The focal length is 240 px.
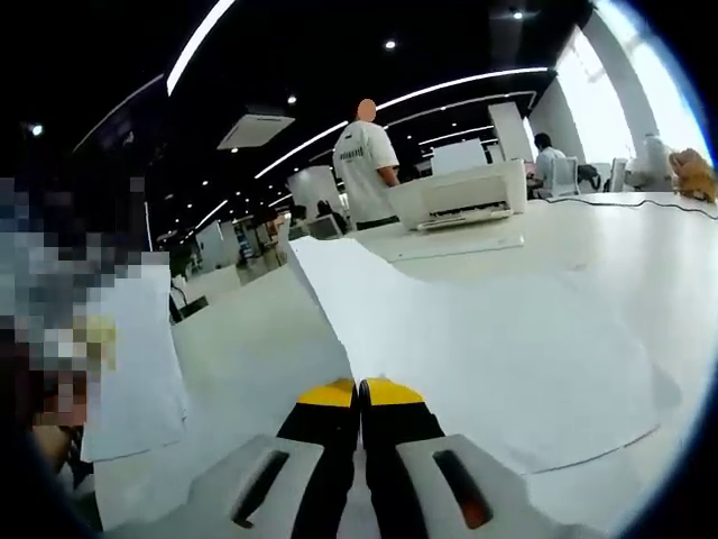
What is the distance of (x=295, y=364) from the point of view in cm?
20.5

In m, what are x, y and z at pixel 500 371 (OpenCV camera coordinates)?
(0.090, 0.062, 0.121)

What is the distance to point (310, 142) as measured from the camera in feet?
13.710

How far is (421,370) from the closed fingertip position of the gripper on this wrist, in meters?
0.034

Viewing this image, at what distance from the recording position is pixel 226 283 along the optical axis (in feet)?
6.194

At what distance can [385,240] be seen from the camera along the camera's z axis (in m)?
0.685

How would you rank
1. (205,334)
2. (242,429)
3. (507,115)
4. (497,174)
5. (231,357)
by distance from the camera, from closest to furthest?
(242,429) < (231,357) < (205,334) < (497,174) < (507,115)

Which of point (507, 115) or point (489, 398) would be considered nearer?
point (489, 398)

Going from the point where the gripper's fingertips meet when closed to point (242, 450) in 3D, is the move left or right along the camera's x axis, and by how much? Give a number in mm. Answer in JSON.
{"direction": "left", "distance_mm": 45}

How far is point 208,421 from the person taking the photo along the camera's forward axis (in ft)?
0.456

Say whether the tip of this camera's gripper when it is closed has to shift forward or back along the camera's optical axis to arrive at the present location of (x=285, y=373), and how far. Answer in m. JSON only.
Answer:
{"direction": "forward", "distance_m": 0.066}

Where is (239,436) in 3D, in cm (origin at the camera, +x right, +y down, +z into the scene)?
(-8.6, 11.7, 12.3)

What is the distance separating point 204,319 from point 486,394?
1.834 feet

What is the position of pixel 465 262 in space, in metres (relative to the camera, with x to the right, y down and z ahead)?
(0.157, -0.015, 0.327)

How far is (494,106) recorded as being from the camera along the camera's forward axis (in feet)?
12.346

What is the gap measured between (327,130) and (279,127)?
1.219 m

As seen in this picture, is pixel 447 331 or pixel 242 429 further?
pixel 447 331

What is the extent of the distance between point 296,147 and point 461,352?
5.000 meters

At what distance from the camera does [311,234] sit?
3.336 meters

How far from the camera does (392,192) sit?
0.679 meters

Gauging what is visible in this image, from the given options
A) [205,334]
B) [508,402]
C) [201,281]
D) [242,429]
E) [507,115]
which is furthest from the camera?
[507,115]

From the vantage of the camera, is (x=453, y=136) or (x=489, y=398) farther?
(x=453, y=136)

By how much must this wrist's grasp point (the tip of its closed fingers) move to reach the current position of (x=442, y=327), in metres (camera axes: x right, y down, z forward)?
(0.056, -0.011, 0.053)

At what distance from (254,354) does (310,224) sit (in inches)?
124.83

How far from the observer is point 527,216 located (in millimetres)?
479

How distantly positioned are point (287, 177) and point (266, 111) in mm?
2992

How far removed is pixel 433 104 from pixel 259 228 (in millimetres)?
4713
